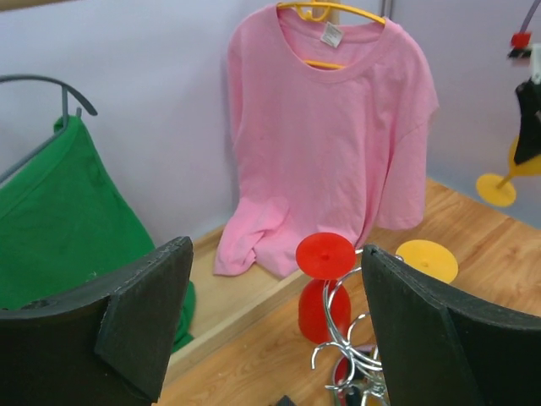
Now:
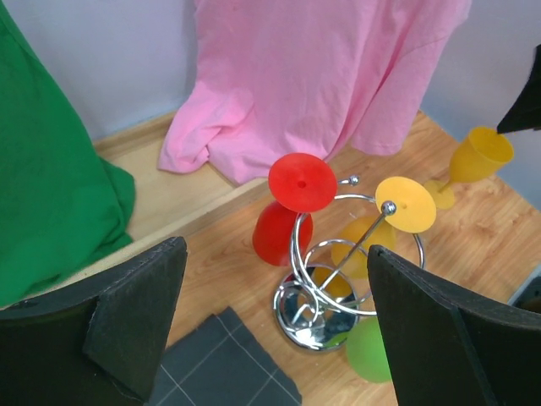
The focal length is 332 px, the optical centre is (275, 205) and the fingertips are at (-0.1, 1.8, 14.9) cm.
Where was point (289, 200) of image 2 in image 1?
[316, 271]
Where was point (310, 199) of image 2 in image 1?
[334, 267]
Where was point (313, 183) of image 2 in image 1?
[334, 255]
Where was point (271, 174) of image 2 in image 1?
[298, 253]
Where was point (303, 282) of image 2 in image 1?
[338, 344]
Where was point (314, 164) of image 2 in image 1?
[333, 239]
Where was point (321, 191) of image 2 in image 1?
[342, 260]
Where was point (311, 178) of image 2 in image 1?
[332, 250]
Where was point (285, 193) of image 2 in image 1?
[311, 266]
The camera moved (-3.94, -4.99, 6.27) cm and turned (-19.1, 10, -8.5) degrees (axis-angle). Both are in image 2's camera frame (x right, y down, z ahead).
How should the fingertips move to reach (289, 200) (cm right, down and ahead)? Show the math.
Match in image 1: (316, 271)
Lens distortion: small
With the camera's turn undone = (316, 271) rotated by (19.1, -10, 8.5) degrees = (256, 160)
Shift in y = 160 − 200 = -40 px
Pixels from centre = 160 − 205 = -45 px
Depth = (focal length × move down − pixels from centre × move ahead) / shift = (332 × (-4.99) − (-45) × 6.27) / (-40) = (-1656.68 − (-282.15)) / (-40) = -1374.53 / (-40) = 34.4 cm
Right of the camera = (x − centre x) × depth / focal length = (289 − 275) × 34.4 / 332 = 1.5 cm
Down from the camera = (y − centre y) × depth / focal length = (200 − 205) × 34.4 / 332 = -0.5 cm
Offset = (right, down, depth) − fingertips = (1.5, -0.5, 34.4) − (-0.1, 1.8, 14.9) = (1.6, -2.3, 19.5) cm
Between the fingers? no
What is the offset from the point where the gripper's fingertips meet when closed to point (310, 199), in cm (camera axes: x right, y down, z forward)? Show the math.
Match in image 1: (334, 267)
Lens distortion: small
With the camera's turn undone = (334, 267) rotated by (19.1, -10, 8.5) degrees = (273, 159)
Shift in y = 159 − 199 = -40 px
Pixels from centre = 159 − 205 = -46 px
Depth = (focal length × move down − pixels from centre × move ahead) / shift = (332 × (-4.99) − (-46) × 6.27) / (-40) = (-1656.68 − (-288.42)) / (-40) = -1368.26 / (-40) = 34.2 cm
Right of the camera = (x − centre x) × depth / focal length = (310 − 275) × 34.2 / 332 = 3.6 cm
Down from the camera = (y − centre y) × depth / focal length = (199 − 205) × 34.2 / 332 = -0.6 cm
Offset = (right, down, depth) − fingertips = (3.6, -0.6, 34.2) − (-0.1, 1.8, 14.9) = (3.7, -2.4, 19.3) cm
Between the fingers? no
